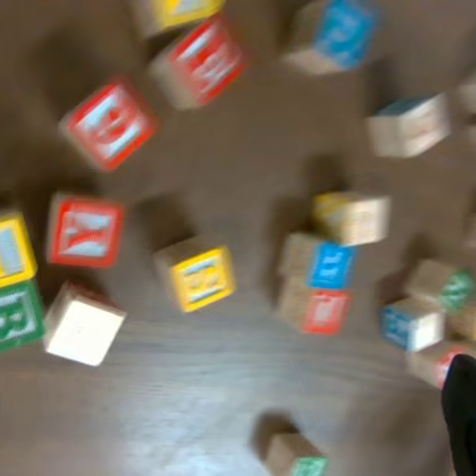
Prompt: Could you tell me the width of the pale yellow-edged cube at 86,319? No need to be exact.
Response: 37 millimetres.

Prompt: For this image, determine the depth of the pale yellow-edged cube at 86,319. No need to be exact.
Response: 219 millimetres.

